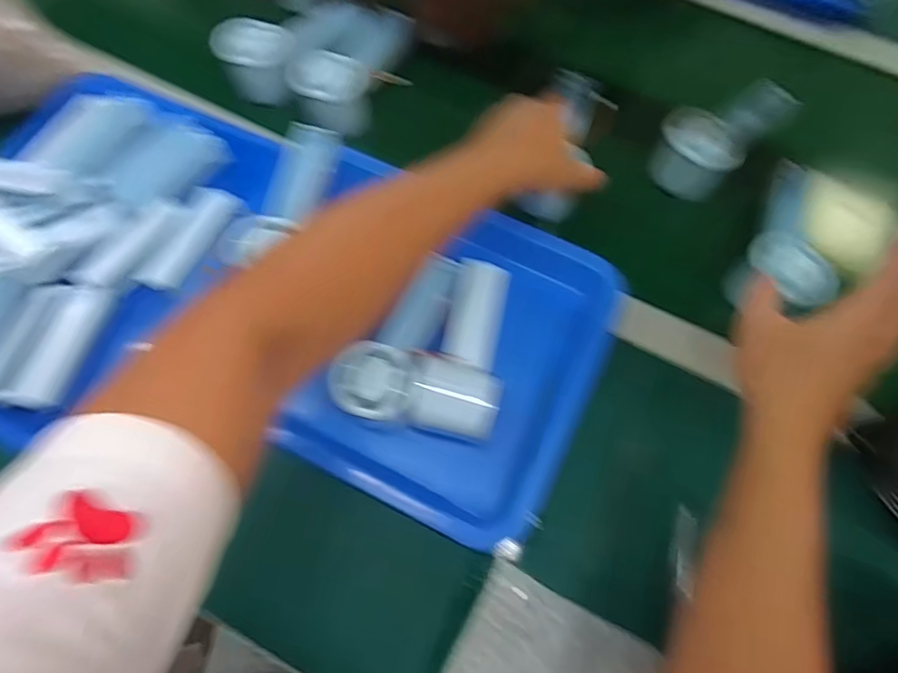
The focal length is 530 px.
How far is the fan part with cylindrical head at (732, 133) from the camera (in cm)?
53.1
